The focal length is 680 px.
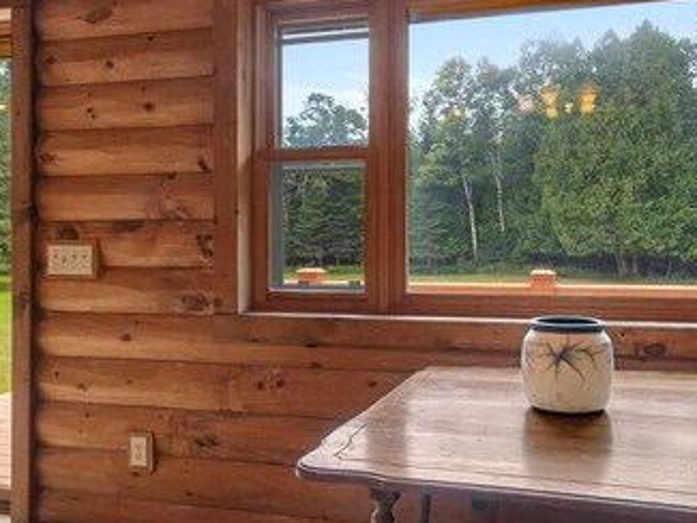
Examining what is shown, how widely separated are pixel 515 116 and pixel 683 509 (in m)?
1.47

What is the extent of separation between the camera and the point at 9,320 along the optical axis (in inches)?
112

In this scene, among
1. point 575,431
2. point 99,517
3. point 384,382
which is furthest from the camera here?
point 99,517

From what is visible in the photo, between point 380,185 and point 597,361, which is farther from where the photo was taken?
point 380,185

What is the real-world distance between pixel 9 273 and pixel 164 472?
100 centimetres

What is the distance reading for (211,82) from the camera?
7.84 ft

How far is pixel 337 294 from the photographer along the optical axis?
2.36 m

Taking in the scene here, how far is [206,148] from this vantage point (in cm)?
240

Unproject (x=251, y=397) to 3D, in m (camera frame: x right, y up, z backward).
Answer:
(-0.31, -0.46, -2.35)

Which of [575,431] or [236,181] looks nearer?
[575,431]

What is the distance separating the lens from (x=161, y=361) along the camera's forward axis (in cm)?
250

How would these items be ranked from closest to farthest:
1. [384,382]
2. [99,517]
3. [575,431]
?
1. [575,431]
2. [384,382]
3. [99,517]

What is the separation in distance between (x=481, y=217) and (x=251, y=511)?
1248 mm

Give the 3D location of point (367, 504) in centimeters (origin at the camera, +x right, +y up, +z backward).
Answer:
(7, -77, -217)

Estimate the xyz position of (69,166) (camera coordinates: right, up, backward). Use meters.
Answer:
(-0.99, 0.35, -2.61)

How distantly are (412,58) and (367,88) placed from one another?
0.60 feet

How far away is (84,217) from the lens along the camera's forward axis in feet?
8.53

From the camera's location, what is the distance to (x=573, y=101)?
2.07 metres

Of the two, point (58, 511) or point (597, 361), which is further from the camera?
point (58, 511)

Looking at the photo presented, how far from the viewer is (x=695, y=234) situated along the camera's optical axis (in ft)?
6.36

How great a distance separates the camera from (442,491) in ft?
3.51

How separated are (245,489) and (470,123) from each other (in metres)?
1.44

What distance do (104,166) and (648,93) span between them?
1.88 metres
